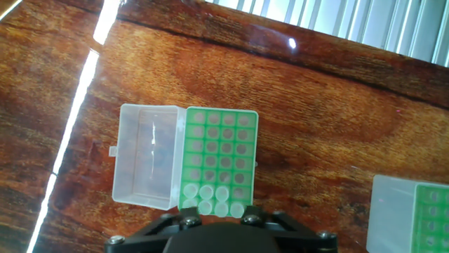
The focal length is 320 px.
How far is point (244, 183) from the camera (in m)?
0.36
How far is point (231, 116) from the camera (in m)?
0.37
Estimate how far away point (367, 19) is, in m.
0.51
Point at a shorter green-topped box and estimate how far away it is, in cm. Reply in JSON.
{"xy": [220, 140], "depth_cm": 36.9}
